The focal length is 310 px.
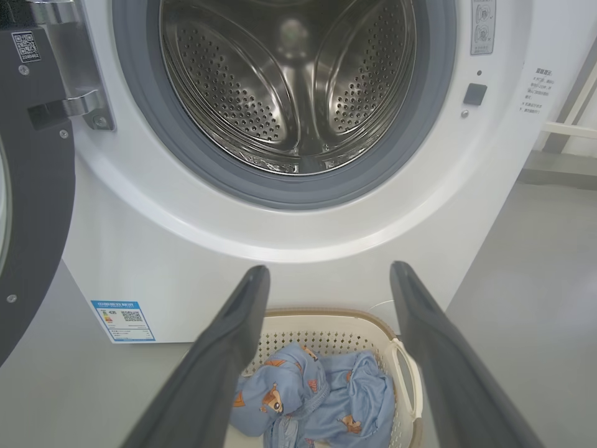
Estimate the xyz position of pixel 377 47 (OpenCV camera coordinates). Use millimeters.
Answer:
(144, -325, 541)

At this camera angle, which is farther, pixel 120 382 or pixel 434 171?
pixel 120 382

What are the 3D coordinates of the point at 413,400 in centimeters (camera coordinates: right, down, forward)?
(14.6, 22.4, 37.5)

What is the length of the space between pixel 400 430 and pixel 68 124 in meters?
0.472

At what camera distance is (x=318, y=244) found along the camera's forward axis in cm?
42.5

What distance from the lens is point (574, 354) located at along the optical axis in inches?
21.37

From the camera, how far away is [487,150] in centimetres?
33.0

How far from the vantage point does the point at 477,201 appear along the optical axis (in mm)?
371

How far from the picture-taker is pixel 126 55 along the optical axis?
27.9 cm

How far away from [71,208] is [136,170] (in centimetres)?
7.5

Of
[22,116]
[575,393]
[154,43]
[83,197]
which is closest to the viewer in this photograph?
[22,116]

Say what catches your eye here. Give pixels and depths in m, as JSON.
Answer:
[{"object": "drum", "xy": [294, 81], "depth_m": 0.573}]

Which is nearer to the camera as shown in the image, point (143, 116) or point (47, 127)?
point (47, 127)

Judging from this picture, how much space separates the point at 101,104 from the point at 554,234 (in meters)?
1.155

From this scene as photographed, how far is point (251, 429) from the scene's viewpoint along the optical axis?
0.412 m

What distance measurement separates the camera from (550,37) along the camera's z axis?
10.15 inches

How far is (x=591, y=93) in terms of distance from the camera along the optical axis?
1.000m

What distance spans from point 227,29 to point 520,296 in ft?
2.699
